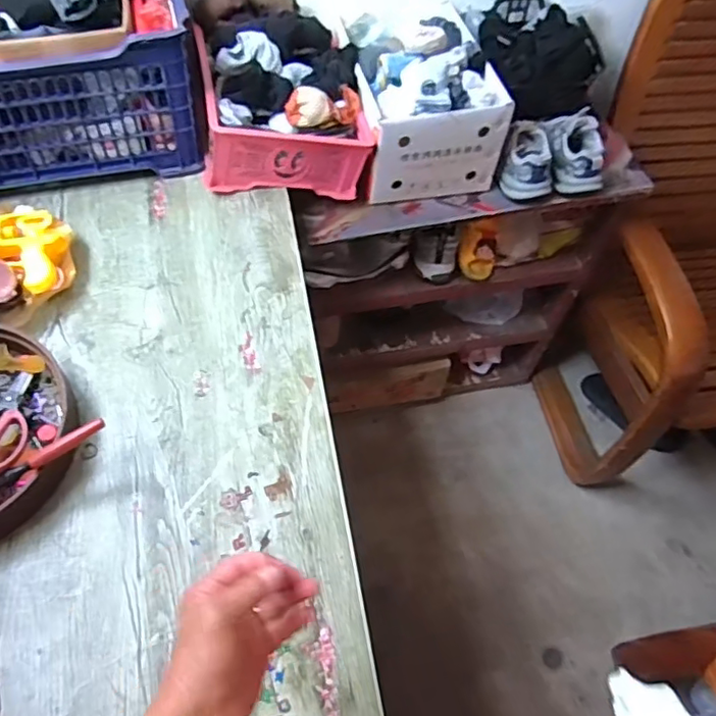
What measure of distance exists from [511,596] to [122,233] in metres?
1.14

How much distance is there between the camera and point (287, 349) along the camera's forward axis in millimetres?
803

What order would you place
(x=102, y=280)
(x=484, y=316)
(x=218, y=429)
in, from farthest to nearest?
(x=484, y=316) → (x=102, y=280) → (x=218, y=429)

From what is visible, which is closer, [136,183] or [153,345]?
[153,345]

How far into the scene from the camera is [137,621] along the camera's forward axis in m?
0.57

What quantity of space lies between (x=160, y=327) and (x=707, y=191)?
1446 mm

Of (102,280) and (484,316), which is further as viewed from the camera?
(484,316)

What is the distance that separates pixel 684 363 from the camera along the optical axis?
115.0cm

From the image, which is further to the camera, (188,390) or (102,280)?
(102,280)

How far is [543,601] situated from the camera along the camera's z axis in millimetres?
1368

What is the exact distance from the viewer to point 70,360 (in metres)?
0.75

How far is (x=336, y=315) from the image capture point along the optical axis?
138.2 cm

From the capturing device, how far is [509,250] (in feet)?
4.15

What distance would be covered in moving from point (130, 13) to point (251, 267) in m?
0.41

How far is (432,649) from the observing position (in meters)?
1.27

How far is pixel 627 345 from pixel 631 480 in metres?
0.38

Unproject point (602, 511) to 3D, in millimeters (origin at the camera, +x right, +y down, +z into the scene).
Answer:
(587, 381, 1502)

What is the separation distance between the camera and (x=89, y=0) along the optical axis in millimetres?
836

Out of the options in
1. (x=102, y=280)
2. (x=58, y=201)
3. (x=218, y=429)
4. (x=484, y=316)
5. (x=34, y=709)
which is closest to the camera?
(x=34, y=709)

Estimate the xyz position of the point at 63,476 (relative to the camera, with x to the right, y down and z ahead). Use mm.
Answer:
(-351, 142, 657)

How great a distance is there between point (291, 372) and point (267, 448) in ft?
0.39

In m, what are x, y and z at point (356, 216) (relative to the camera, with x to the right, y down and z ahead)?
(-0.009, -0.246, 1.072)

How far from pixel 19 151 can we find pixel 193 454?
1.841ft
